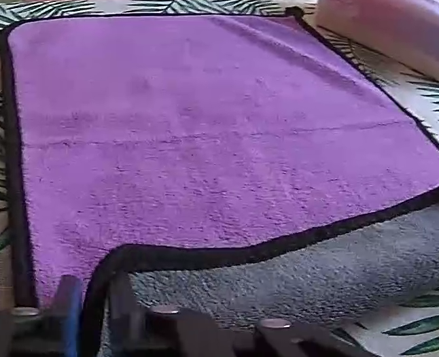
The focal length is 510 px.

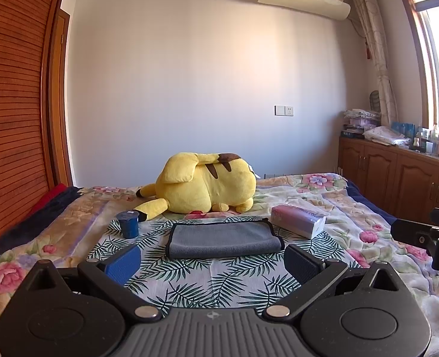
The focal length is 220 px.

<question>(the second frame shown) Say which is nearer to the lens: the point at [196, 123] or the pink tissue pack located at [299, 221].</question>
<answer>The pink tissue pack located at [299, 221] is nearer the lens.</answer>
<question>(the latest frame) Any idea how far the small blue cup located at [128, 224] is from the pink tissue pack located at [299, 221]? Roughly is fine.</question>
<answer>About 19 inches, straight-line.</answer>
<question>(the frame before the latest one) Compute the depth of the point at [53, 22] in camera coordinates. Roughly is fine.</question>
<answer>Somewhere near 15 inches.</answer>
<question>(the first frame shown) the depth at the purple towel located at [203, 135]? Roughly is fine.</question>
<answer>I'd estimate 12 inches.</answer>
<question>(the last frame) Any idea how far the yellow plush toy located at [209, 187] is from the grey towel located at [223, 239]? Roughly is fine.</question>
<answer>About 11 inches, straight-line.</answer>
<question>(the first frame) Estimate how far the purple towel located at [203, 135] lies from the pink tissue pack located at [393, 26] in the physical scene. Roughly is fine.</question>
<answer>It comes to 11 inches.</answer>
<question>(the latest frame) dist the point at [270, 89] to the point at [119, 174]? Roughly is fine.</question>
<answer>~59 inches</answer>
